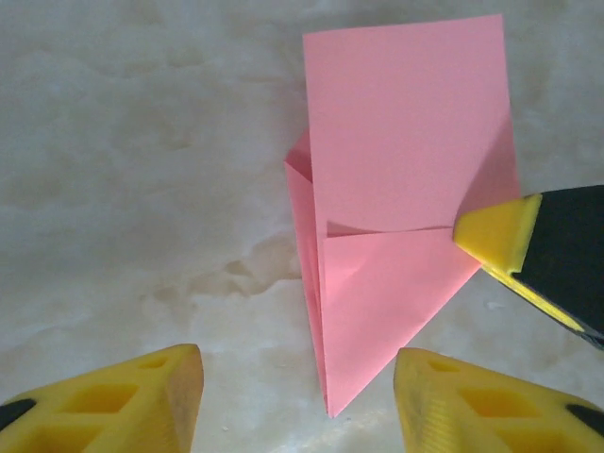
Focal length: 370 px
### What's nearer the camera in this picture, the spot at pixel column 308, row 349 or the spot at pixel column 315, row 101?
the spot at pixel column 315, row 101

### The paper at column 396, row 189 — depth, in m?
0.179 m

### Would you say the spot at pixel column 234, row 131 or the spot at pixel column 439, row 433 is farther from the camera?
the spot at pixel column 234, row 131

